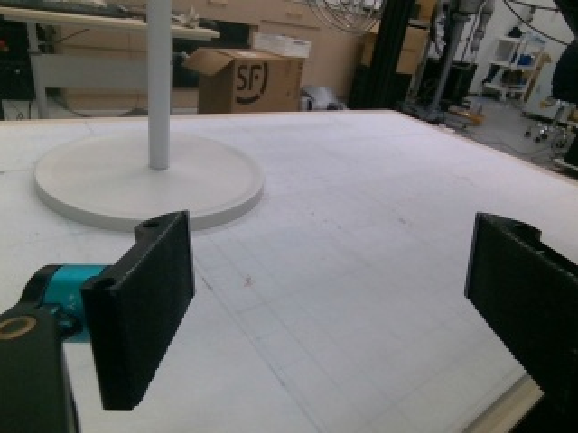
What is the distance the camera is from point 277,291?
0.273m

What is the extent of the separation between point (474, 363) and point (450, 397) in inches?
1.44

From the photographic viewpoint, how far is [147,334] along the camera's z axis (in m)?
0.075

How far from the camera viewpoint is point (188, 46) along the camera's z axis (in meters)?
2.118

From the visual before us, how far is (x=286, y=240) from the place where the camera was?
33.2 centimetres

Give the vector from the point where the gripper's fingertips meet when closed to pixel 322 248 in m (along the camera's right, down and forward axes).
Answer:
(0.017, 0.019, 0.217)

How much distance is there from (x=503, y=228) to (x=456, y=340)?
0.193 meters

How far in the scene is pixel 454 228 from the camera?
400 millimetres

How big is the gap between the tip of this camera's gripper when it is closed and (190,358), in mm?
139

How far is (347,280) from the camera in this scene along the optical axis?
296 millimetres

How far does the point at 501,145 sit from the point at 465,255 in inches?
130.12

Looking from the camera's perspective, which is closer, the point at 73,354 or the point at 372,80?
the point at 73,354

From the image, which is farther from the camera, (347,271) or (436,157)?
(436,157)

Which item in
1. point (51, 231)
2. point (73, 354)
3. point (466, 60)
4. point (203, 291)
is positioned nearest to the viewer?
point (73, 354)

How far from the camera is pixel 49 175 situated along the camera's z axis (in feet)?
1.130

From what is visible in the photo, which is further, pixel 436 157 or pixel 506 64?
pixel 506 64

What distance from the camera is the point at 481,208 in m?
0.459

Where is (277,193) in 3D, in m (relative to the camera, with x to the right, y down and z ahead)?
(-0.012, -0.023, 0.406)

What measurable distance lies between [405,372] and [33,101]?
111.44 inches

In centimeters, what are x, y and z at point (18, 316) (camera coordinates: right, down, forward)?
(-4.3, 1.6, 6.2)

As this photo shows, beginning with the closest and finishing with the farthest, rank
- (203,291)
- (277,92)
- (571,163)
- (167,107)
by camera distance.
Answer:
(203,291), (167,107), (277,92), (571,163)

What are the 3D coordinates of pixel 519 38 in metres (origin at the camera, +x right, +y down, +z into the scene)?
(2.524, -1.951, 4.237)

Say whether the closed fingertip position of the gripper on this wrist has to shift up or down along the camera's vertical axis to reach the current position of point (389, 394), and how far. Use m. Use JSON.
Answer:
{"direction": "down", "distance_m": 0.090}

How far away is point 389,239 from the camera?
0.360m

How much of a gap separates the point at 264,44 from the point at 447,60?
2005mm

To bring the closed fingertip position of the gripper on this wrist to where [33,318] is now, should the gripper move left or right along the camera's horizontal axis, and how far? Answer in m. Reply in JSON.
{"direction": "left", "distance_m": 0.051}

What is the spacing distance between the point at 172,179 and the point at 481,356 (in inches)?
11.60
